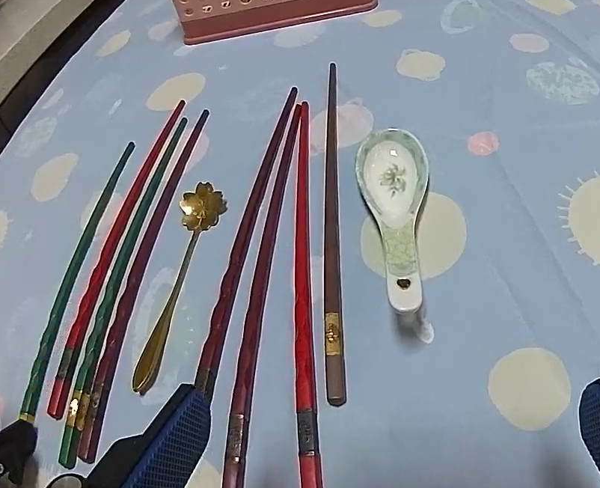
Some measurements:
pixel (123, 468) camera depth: 8.1 centimeters
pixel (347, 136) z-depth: 27.0 centimeters
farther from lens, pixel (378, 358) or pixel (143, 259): Pixel (143, 259)
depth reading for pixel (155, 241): 25.9 centimeters
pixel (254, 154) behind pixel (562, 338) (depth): 11.4 centimeters
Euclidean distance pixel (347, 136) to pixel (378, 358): 13.9 centimeters
